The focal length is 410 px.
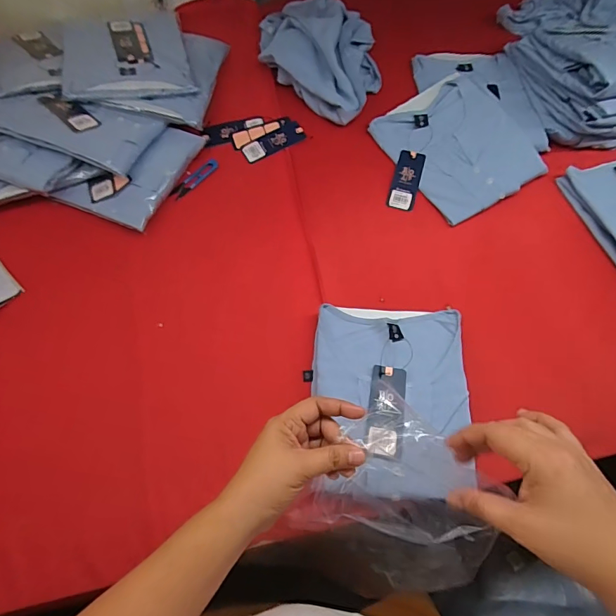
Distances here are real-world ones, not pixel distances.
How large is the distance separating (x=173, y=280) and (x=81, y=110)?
338 mm

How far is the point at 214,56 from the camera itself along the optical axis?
80.2 centimetres

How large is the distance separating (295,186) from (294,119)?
15.3 cm

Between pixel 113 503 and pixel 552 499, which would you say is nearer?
pixel 552 499

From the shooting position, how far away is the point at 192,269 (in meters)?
0.669

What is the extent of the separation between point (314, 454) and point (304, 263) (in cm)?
35.5

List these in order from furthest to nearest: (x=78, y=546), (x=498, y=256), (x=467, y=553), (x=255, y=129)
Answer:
(x=255, y=129) > (x=498, y=256) > (x=78, y=546) > (x=467, y=553)

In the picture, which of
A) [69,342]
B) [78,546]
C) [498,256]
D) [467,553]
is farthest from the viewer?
[498,256]

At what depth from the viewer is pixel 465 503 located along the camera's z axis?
338mm

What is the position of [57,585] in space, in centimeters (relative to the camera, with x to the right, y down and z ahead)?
(-30.3, 33.5, 49.3)

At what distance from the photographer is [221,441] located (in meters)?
0.566

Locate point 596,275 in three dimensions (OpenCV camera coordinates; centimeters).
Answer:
(47.4, -5.4, 66.9)

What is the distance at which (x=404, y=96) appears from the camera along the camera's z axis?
80.0cm

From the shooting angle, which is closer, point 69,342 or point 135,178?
point 69,342

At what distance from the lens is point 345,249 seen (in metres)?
0.683

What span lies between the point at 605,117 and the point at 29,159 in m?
0.950

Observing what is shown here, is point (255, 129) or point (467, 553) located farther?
point (255, 129)

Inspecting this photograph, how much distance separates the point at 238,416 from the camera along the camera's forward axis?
1.904ft

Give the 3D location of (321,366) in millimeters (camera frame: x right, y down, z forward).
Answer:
(18, 81, 572)

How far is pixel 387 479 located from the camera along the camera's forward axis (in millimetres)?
511

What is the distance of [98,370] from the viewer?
1.974ft

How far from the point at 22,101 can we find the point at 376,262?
65.3 centimetres

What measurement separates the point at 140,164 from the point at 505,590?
1.203m
